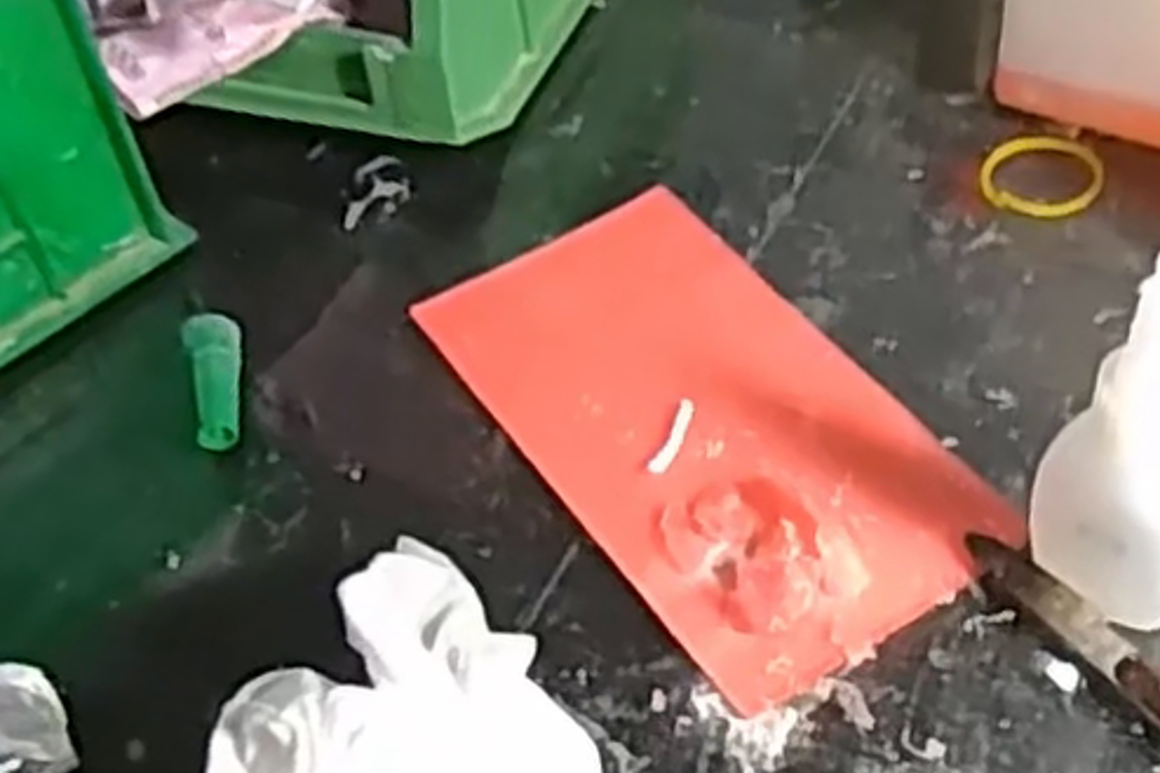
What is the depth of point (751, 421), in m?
0.34
